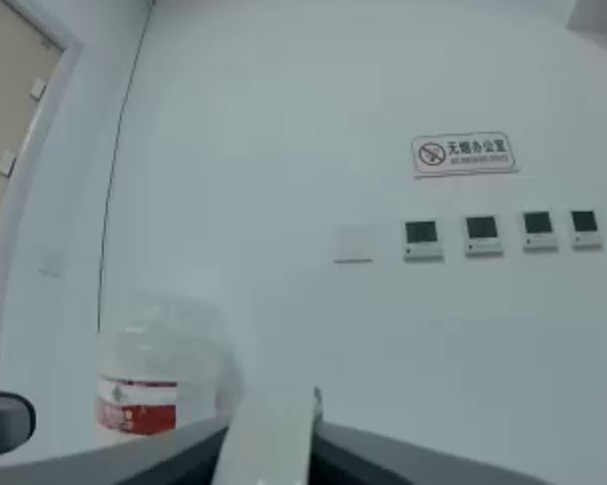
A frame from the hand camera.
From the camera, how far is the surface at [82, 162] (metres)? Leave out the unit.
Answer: 1.019
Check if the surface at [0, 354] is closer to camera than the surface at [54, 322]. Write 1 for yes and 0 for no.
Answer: 1
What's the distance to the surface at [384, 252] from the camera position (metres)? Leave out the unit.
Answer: 0.675
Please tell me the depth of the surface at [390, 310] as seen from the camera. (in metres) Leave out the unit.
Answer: 0.634
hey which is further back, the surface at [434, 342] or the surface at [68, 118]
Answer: surface at [68, 118]
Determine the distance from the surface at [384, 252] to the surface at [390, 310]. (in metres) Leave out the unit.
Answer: 0.129
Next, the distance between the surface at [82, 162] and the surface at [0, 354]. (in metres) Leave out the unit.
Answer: 0.793
